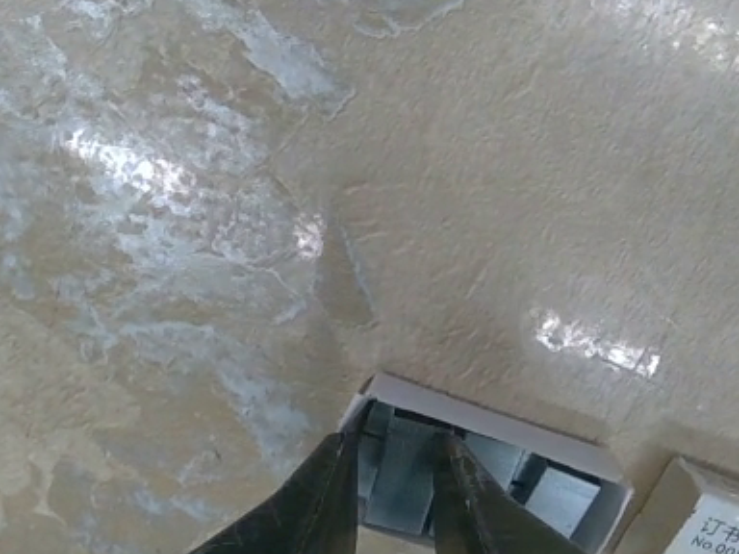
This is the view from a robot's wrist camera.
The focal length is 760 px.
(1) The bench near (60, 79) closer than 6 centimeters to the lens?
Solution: nope
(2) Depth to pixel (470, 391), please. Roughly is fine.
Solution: 16 centimeters
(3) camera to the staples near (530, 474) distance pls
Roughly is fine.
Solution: 15 centimeters
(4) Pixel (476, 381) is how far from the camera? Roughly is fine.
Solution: 16 centimeters
